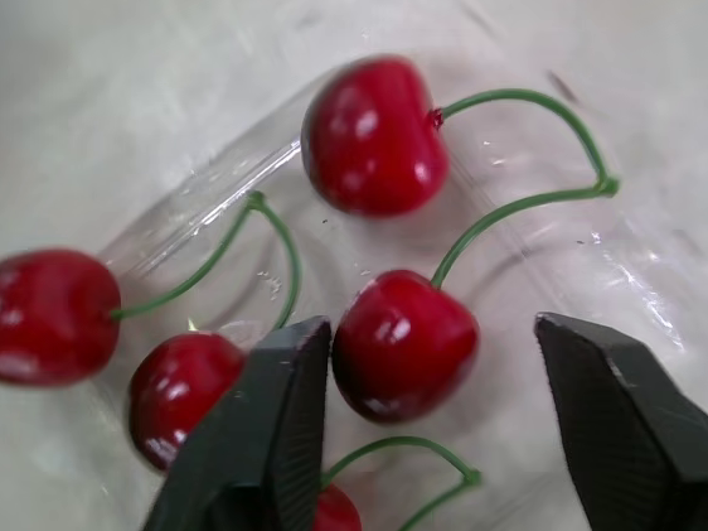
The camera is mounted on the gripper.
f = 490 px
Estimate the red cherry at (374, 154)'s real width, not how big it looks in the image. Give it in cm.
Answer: 3.0 cm
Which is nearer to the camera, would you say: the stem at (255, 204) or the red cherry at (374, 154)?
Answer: the red cherry
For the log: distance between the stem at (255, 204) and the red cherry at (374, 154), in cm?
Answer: 4.0 cm
